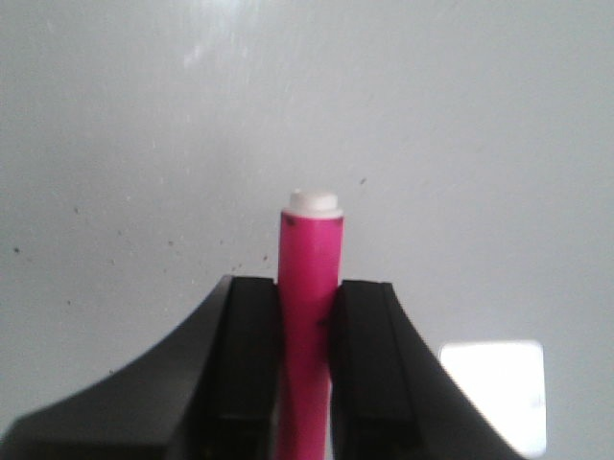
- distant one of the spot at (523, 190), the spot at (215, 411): spot at (523, 190)
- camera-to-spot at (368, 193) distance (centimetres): 18.2
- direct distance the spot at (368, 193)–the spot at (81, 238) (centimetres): 11.0
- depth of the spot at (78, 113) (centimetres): 17.7
